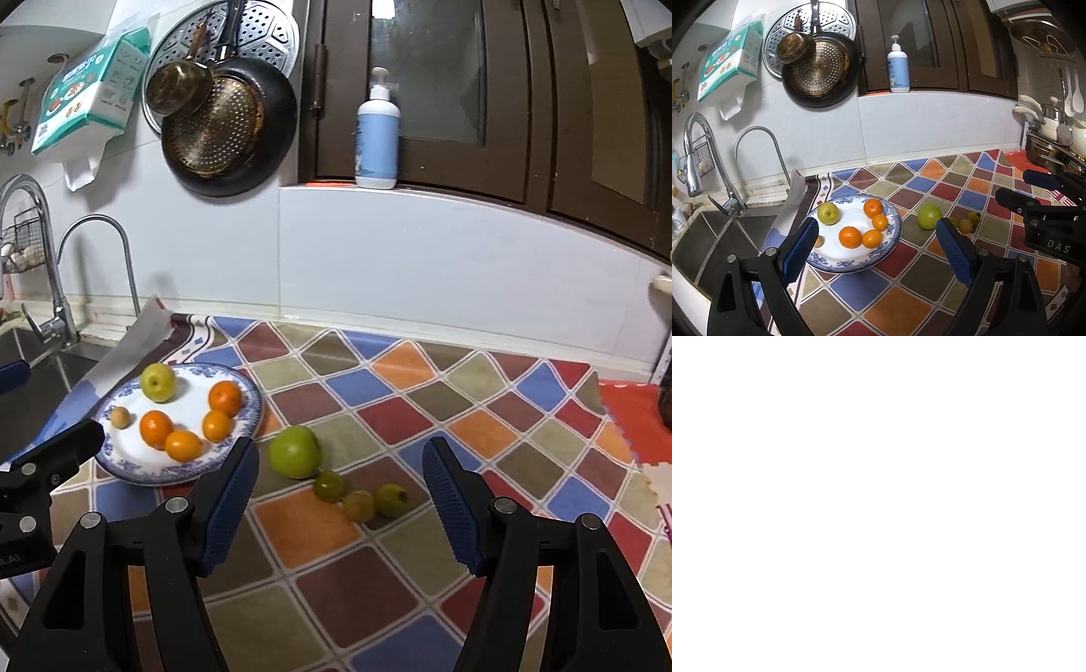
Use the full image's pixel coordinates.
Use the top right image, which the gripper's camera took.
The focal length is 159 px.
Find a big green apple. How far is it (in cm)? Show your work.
Location: (929, 216)
Edges: (920, 227), (937, 206)
Size in pixels = sqrt((937 - 920)**2 + (227 - 206)**2) = 27 px
Real size ~ 4.8 cm
Distance from the camera = focal length * real size / size in pixels = 159 * 4.8 / 27 = 28.3 cm
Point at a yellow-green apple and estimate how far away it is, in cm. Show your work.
Location: (827, 213)
Edges: (823, 203), (834, 224)
Size in pixels = sqrt((834 - 823)**2 + (224 - 203)**2) = 24 px
Real size ~ 4.9 cm
Distance from the camera = focal length * real size / size in pixels = 159 * 4.9 / 24 = 32.5 cm
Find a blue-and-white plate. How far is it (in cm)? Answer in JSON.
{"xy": [894, 232], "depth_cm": 27.7}
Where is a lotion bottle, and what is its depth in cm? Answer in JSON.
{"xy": [898, 71], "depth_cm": 37.9}
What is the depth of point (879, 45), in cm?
38.2
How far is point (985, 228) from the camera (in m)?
0.253
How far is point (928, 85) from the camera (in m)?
0.457
